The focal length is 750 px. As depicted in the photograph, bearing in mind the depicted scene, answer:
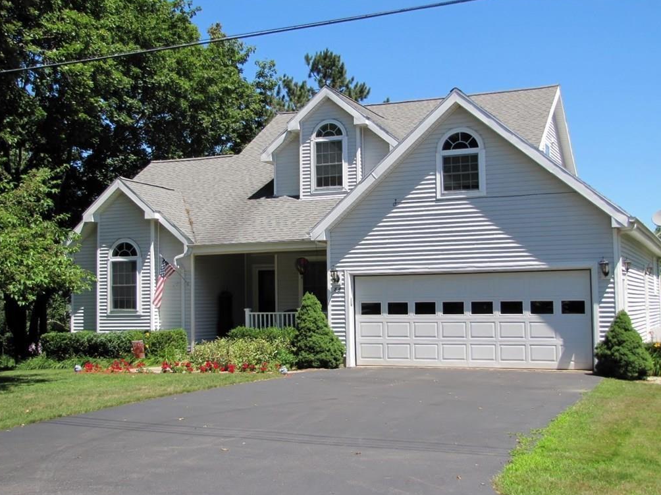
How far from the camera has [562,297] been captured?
1727 centimetres

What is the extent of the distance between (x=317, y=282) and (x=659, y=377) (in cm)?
992

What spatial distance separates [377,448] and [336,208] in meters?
10.4

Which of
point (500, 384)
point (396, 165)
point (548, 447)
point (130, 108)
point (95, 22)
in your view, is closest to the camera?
point (548, 447)

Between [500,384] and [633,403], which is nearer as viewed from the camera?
[633,403]

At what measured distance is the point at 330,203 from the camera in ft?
72.6

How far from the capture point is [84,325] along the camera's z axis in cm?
2409

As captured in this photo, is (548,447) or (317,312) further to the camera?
(317,312)

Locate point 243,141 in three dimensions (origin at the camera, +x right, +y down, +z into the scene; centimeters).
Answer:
(-426, -523, 3687)

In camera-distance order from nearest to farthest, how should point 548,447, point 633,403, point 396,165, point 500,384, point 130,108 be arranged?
point 548,447, point 633,403, point 500,384, point 396,165, point 130,108

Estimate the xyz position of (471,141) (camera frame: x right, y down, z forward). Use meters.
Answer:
(3.41, -2.57, 18.11)

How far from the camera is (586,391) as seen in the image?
45.4ft

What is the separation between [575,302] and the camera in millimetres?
17176

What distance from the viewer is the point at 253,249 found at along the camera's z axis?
69.8 feet

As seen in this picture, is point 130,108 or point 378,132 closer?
point 378,132

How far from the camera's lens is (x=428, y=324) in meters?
18.6

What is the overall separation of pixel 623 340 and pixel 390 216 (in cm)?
613

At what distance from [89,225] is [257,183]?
5.53m

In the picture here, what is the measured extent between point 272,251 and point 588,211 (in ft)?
29.0

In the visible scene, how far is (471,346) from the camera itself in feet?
59.6

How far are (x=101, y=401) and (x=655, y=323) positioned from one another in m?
16.8

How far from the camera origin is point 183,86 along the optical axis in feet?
100

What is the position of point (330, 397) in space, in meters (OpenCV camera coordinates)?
(-0.01, 2.72, 13.63)
